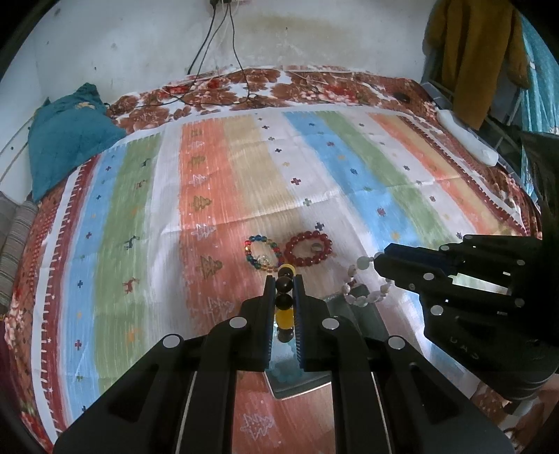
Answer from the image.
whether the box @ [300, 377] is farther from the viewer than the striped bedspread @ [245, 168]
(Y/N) N
